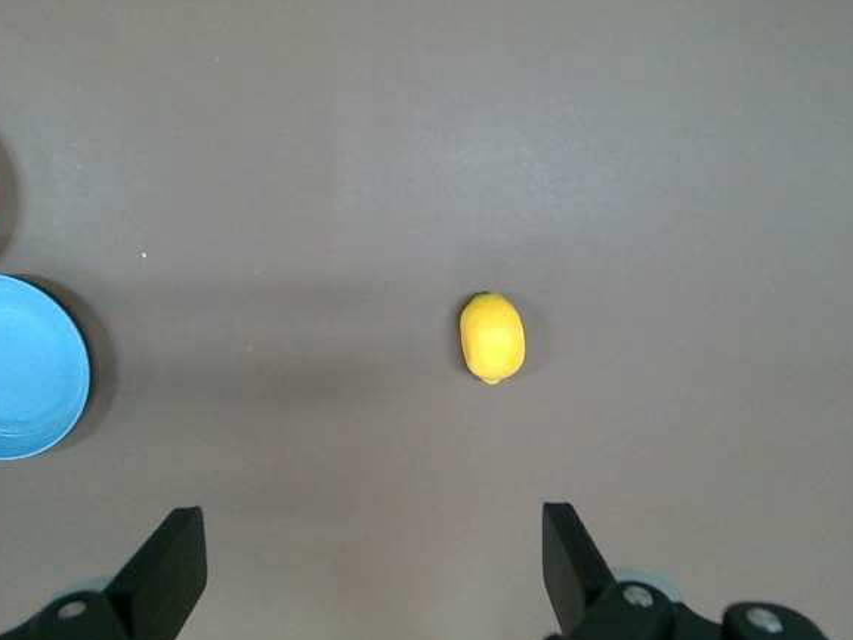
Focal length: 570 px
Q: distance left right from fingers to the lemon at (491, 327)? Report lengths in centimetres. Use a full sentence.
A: The side offset from the fingertips to the lemon at (491, 327) works out to 8.9 centimetres to the right.
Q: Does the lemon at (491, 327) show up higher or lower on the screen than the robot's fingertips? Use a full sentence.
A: In the photo, the lemon at (491, 327) appears higher than the robot's fingertips.
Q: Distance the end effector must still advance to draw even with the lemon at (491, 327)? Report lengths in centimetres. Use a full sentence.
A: Only counting the approach direction, the lemon at (491, 327) is forward of the fingertip plane by 37.3 centimetres.
